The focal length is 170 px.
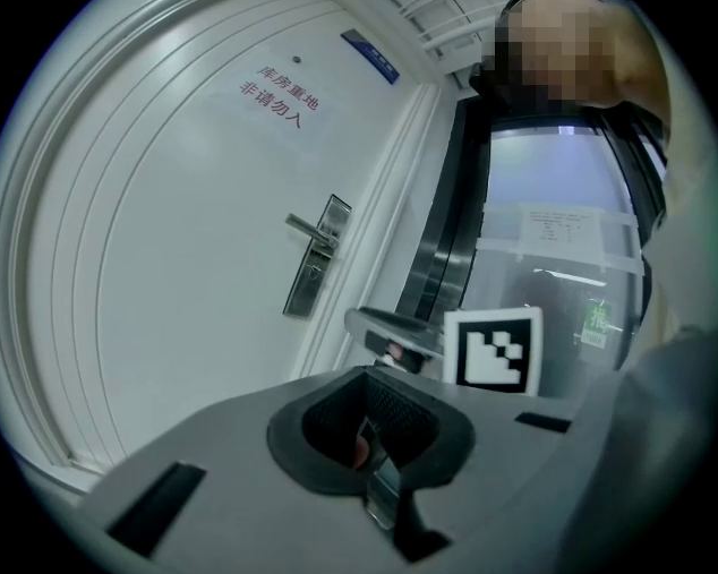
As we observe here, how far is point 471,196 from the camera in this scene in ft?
2.167

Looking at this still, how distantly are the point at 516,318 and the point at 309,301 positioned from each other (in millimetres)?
416

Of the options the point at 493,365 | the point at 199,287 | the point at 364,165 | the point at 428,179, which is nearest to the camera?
the point at 493,365

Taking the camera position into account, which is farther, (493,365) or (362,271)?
(362,271)

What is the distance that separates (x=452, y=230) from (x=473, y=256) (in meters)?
0.143

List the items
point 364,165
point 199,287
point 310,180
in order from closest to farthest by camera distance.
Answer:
point 199,287, point 310,180, point 364,165

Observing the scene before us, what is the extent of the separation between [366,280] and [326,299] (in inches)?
4.89

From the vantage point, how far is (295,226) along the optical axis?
32.5cm

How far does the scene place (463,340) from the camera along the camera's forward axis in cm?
10.3

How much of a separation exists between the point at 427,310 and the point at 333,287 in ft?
1.290

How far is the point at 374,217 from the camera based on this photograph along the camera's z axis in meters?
0.469

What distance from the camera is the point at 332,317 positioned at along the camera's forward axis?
17.69 inches

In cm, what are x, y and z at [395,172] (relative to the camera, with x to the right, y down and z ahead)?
(11.7, -36.6, 48.0)

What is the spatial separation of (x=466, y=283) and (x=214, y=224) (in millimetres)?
782

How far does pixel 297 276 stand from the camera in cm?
40.2

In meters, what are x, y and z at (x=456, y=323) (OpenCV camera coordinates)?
(0.068, 0.025, 0.108)

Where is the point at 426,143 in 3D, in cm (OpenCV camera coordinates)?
(28.6, -61.3, 57.1)

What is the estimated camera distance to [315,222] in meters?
0.405

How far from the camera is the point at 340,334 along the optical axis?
0.462 m

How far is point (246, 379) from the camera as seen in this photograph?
0.359 meters

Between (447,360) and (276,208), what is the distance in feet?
1.339

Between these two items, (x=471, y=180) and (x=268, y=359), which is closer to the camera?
(x=268, y=359)

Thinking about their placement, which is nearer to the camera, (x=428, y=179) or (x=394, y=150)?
(x=394, y=150)
